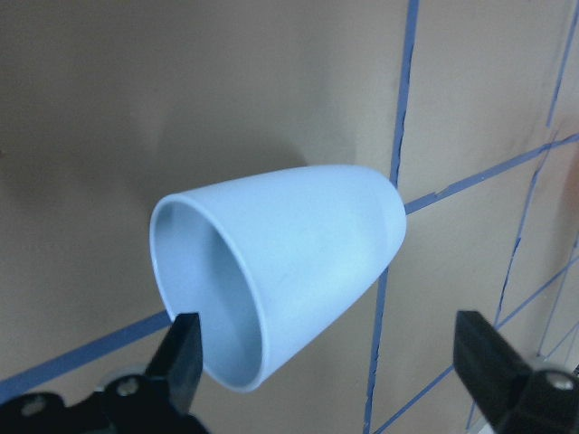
quick check: the cup @ (x=270, y=253) left or right of the tool tip
Use a full sentence. Answer: From the hand's current position, the cup @ (x=270, y=253) is to the left.
on the wrist cam picture how far up or down is the cup @ (x=270, y=253) from where the fingers aim
Use a full sentence. Answer: According to the wrist camera, the cup @ (x=270, y=253) sits relative to the claw's center line at 2.8 centimeters up.
